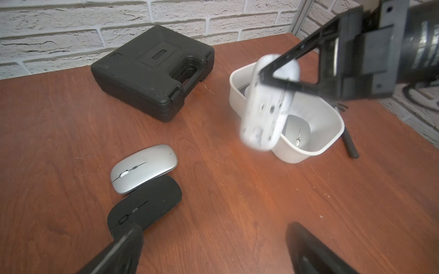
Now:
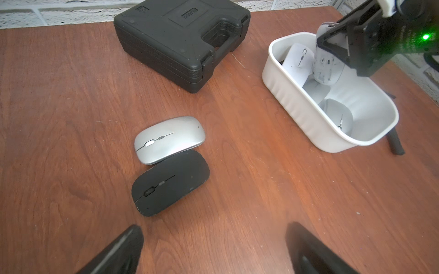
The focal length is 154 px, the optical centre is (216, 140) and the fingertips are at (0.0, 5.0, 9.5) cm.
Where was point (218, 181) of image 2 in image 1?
[190, 201]
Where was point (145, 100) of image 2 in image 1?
[122, 133]
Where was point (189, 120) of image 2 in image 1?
[162, 148]
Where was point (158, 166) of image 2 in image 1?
[132, 194]
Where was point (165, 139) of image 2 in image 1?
[139, 168]
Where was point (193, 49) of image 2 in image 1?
[161, 86]
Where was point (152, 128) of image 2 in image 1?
[127, 159]
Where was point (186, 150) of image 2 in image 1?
[159, 176]
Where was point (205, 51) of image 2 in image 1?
[173, 87]
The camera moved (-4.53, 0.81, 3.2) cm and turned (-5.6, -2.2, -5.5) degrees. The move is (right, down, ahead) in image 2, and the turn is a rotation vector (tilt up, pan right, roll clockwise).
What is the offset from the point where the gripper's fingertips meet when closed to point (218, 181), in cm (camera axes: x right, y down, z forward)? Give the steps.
Same point in image 1: (190, 201)
Lens distortion: small
Corrected for the turn = (190, 201) rotated by (5.6, 2.2, 5.5) degrees = (192, 182)
Parallax in x = 192 − 218 = -26 px
Pixels from centre = 192 − 216 = -24 px
Depth = (focal length × move right − pixels from centre × move ahead) ÷ parallax = (154 × (-4.53) − (-24) × 3.2) ÷ (-26) = (-697.62 − (-76.8)) ÷ (-26) = -620.82 ÷ (-26) = 23.9 cm
Right of the camera ≈ 0.3 cm
Down from the camera ≈ 5.9 cm
From the fingertips = (right, down, depth) − fingertips = (0.3, 5.9, 23.9) − (0.0, 5.0, 9.5) = (0.3, 0.9, 14.4) cm
Between the fingers? no
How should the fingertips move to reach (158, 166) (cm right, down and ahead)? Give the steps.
Same point in image 1: (132, 194)
Lens distortion: small
Corrected for the turn = (132, 194) rotated by (5.6, 2.2, 5.5) degrees = (138, 169)
Parallax in x = 138 − 158 = -20 px
Pixels from centre = 138 − 216 = -78 px
Depth = (focal length × move right − pixels from centre × move ahead) ÷ parallax = (154 × (-4.53) − (-78) × 3.2) ÷ (-20) = (-697.62 − (-249.6)) ÷ (-20) = -448.02 ÷ (-20) = 22.4 cm
Right of the camera ≈ -8.4 cm
Down from the camera ≈ 3.5 cm
From the fingertips = (right, down, depth) − fingertips = (-8.4, 3.5, 22.4) − (0.0, 5.0, 9.5) = (-8.4, -1.5, 12.9) cm
Between the fingers? no
